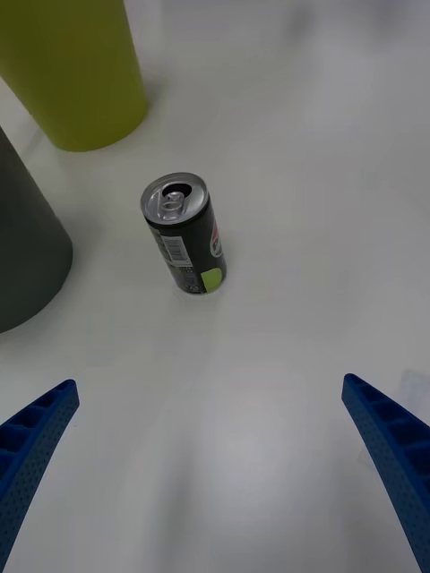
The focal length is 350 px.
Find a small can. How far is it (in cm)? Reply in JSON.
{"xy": [181, 216], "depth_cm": 25.4}
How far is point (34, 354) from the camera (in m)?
0.334
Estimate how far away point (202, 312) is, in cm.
32.6
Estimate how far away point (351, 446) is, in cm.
25.0
